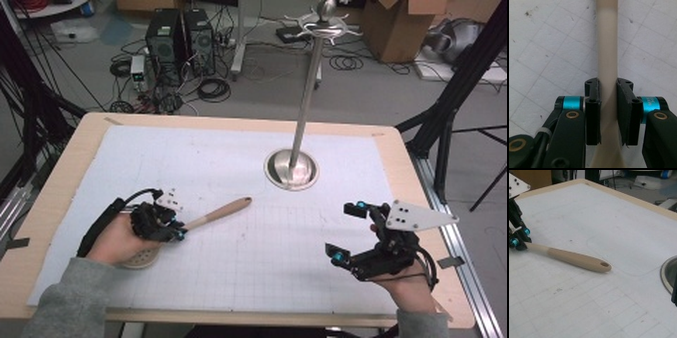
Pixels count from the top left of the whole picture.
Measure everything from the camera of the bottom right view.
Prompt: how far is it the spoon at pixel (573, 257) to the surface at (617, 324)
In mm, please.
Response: 139 mm

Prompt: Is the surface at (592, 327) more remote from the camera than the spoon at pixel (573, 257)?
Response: no

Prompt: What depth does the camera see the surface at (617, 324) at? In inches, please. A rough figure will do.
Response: 11 in

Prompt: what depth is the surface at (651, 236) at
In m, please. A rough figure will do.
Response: 0.47 m

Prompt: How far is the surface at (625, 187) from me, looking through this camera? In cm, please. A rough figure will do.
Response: 273 cm

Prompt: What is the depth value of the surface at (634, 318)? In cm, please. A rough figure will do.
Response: 29 cm

